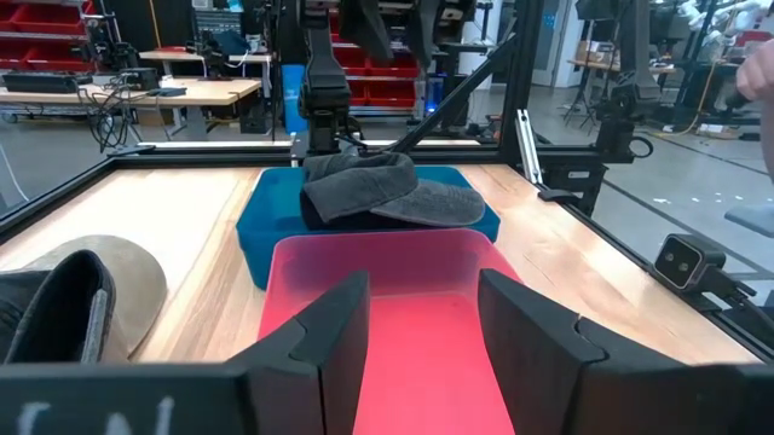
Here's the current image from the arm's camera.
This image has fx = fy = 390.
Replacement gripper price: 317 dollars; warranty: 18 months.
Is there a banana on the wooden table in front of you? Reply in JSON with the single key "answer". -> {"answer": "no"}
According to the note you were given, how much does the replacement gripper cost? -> The replacement gripper costs 317 dollars.
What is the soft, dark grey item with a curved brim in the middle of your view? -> It is a cap.
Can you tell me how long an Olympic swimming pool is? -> An Olympic swimming pool is 50 metres long.
Before grasping the dark grey hat @ x=387, y=195, should you move the gripper right? (Y/N) -> N
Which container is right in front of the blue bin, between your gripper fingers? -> A pinkish-red bin
